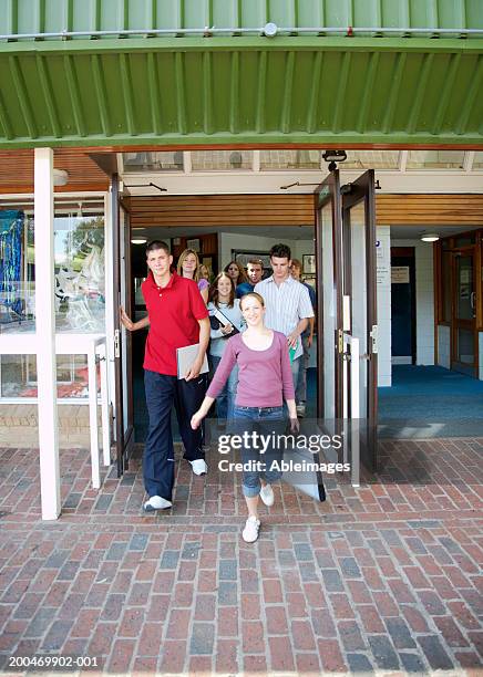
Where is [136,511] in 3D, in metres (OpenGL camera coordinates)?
(-0.79, -1.31, -4.18)

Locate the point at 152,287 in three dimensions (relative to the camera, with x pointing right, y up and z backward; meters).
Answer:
(-0.70, 0.41, -4.37)

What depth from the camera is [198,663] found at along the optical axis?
252cm

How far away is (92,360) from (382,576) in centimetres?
278

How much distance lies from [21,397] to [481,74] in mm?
5237

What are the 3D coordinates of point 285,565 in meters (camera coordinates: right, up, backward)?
(0.27, -1.39, -3.38)

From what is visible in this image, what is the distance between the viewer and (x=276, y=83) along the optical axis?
360cm

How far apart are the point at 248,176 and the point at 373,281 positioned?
89.5 inches

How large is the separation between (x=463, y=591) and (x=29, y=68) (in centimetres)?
406

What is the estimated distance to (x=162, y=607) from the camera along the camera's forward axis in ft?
9.68

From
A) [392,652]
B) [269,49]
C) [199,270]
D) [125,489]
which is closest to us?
[392,652]

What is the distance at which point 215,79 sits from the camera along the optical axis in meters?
3.57

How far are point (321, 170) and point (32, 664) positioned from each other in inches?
206

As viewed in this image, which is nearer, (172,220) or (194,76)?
(194,76)

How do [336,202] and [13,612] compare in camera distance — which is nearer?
[13,612]

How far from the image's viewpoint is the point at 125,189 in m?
5.24

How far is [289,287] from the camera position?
5016 mm

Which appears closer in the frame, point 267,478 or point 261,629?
point 261,629

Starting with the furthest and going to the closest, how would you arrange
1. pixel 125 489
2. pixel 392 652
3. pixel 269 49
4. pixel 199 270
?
pixel 199 270 > pixel 125 489 > pixel 269 49 > pixel 392 652

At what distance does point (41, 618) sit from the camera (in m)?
2.87

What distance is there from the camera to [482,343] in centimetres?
912

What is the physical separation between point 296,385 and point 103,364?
1.82 metres

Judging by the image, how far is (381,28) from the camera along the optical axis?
3406 millimetres
